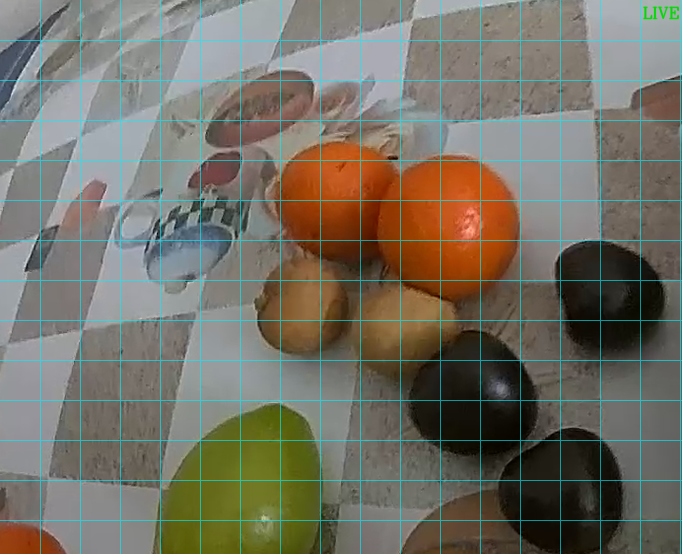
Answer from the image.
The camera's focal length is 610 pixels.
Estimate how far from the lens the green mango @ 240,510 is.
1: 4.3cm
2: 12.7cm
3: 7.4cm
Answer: 2
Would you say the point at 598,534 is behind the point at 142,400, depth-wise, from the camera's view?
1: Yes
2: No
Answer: 2
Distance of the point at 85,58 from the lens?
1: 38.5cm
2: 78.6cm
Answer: 1
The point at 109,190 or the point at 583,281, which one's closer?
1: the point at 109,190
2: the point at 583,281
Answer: 2
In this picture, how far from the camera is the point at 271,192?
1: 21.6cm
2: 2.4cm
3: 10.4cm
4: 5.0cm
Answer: 1
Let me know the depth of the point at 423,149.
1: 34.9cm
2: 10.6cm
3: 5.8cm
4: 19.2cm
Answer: 4
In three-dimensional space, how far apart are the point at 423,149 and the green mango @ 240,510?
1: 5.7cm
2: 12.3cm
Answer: 2
